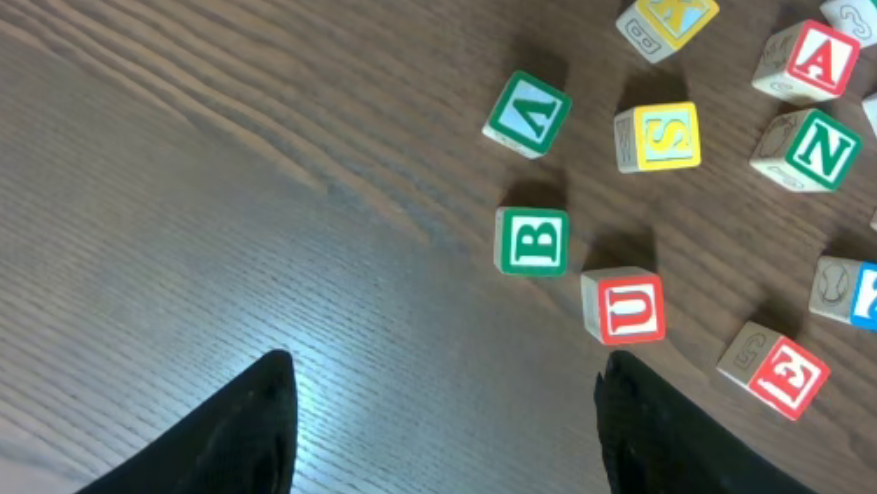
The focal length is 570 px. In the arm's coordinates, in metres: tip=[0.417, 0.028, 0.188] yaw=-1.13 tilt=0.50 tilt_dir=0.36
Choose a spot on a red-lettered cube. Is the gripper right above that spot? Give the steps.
Red-lettered cube: at (624, 298)
Spot straight below the gripper: (423, 266)
Gap right in the image: about 0.091 m
Gap up in the image: about -0.011 m
Image right, in the arm's axes = (cos(yaw), sin(yaw)) = (cos(-1.13), sin(-1.13)) = (0.427, -0.904)
Image up, in the arm's axes = (-sin(yaw), cos(yaw)) = (0.904, 0.427)
Move = gap right * image right + gap up * image up = 0.091 * (0.427, -0.904) + (-0.011) * (0.904, 0.427) = (0.029, -0.087) m
Goal = tip + move = (0.417, 0.028) + (0.029, -0.087) = (0.446, -0.059) m
Length of the move = sqrt(0.029^2 + (-0.087)^2) = 0.092 m
Lined up (within 0.02 m)? 0.092 >= 0.02, so no
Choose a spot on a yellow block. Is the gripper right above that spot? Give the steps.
Yellow block: at (678, 7)
Spot straight below the gripper: (423, 266)
Gap right in the image: about 0.116 m
Gap up in the image: about 0.124 m
Image right, in the arm's axes = (cos(yaw), sin(yaw)) = (cos(-1.13), sin(-1.13)) = (0.427, -0.904)
Image up, in the arm's axes = (-sin(yaw), cos(yaw)) = (0.904, 0.427)
Move = gap right * image right + gap up * image up = 0.116 * (0.427, -0.904) + 0.124 * (0.904, 0.427) = (0.162, -0.052) m
Goal = tip + move = (0.417, 0.028) + (0.162, -0.052) = (0.579, -0.024) m
Length of the move = sqrt(0.162^2 + (-0.052)^2) = 0.170 m
Lined up (within 0.02 m)? 0.170 >= 0.02, so no
